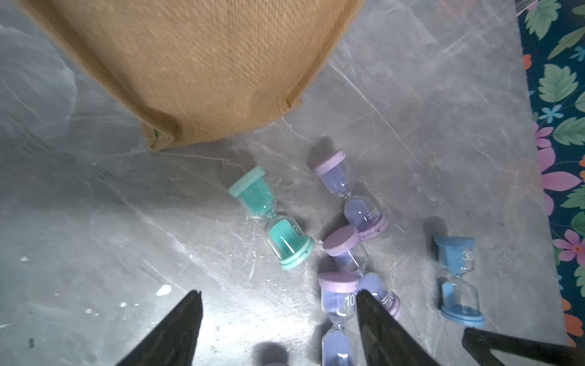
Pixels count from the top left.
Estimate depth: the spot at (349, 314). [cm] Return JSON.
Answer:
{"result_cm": 21.9}
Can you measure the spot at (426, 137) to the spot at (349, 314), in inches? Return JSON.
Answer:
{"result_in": 10.7}
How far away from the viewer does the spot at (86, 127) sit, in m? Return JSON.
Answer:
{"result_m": 0.207}
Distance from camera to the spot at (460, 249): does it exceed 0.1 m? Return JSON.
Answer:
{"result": true}
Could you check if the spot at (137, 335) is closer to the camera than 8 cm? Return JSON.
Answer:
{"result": false}
